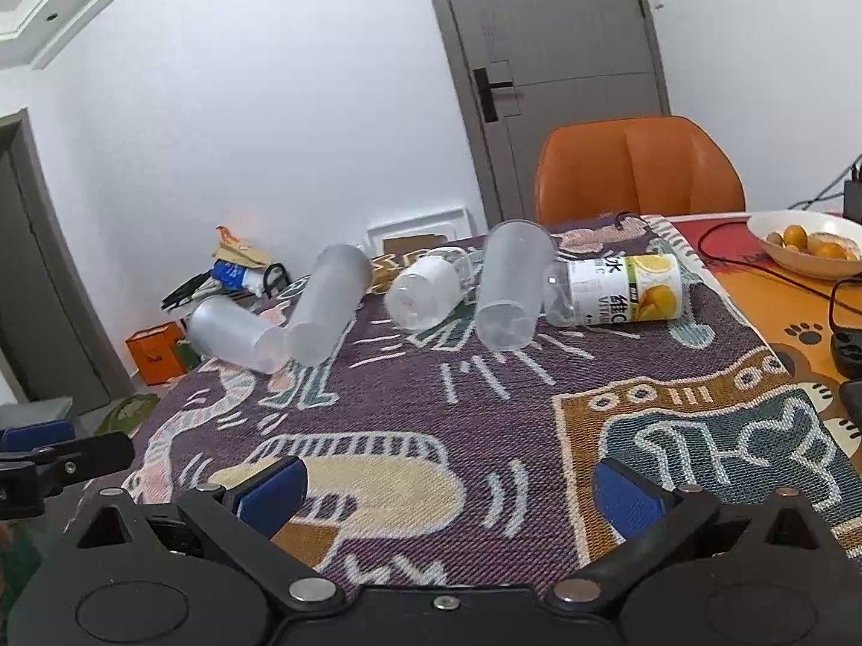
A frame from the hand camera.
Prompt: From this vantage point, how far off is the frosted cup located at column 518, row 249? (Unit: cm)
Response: Maybe 44.8 centimetres.

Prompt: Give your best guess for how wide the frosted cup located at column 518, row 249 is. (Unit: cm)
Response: Close to 6.0 centimetres.

